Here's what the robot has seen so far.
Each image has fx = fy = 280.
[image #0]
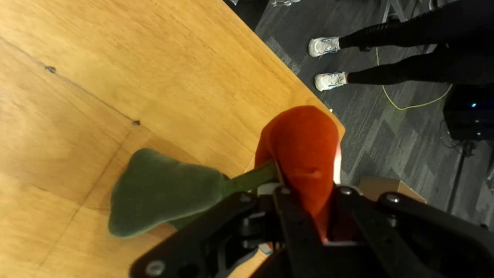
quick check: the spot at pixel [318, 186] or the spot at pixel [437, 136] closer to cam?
The spot at pixel [318, 186], I think.

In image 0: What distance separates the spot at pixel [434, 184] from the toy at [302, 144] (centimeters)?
They're about 319.0cm apart.

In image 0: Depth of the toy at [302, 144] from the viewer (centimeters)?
Somewhere near 14.1cm.

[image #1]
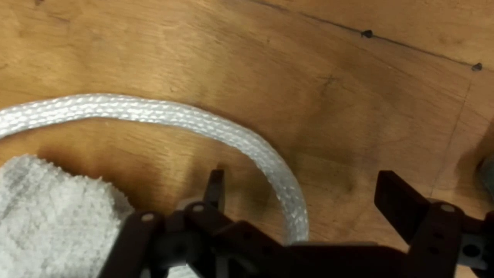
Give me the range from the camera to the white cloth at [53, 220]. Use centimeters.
Estimated at 12.4cm.

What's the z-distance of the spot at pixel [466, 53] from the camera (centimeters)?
Looks like 16.3cm.

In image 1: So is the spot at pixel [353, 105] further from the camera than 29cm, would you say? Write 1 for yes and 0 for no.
0

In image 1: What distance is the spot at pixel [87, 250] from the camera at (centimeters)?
Close to 12.2cm.

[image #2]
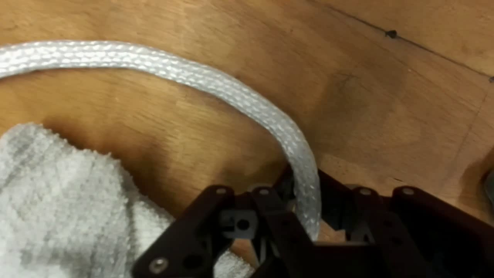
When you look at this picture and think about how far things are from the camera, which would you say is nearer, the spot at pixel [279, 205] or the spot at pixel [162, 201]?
The closer one is the spot at pixel [279, 205].

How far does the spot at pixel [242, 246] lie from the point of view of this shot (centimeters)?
It's roughly 12.0cm from the lens.

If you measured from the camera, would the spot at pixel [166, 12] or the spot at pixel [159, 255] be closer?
The spot at pixel [159, 255].

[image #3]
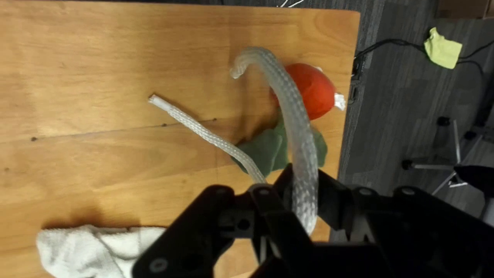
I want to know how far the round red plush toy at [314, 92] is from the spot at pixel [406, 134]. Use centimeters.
Just about 202.4cm.

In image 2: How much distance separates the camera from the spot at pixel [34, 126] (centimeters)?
It's 13.9cm away.

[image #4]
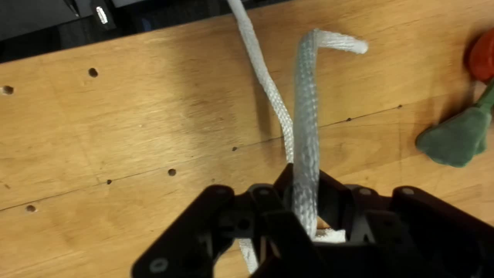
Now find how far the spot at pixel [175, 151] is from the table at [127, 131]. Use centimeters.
Somewhere around 5.5cm.

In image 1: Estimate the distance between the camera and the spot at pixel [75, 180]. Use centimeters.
It's 13.2cm away.

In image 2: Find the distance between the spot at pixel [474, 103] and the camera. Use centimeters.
The camera is 16.7cm from the spot at pixel [474, 103].

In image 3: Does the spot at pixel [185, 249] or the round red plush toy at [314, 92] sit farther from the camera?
The round red plush toy at [314, 92] is farther.

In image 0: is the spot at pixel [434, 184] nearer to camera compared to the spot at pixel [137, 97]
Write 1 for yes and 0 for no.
0

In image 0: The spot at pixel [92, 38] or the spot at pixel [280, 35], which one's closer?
The spot at pixel [92, 38] is nearer.

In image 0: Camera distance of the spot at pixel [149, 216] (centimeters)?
It's 20.2cm away.

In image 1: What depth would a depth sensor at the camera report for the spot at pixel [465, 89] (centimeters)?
I'd estimate 16.6cm.

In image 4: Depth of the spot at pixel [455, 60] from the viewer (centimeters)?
Somewhere near 34.4cm.

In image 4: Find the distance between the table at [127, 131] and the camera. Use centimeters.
Close to 30.8cm.

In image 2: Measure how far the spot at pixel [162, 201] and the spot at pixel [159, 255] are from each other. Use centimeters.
I get 8.5cm.

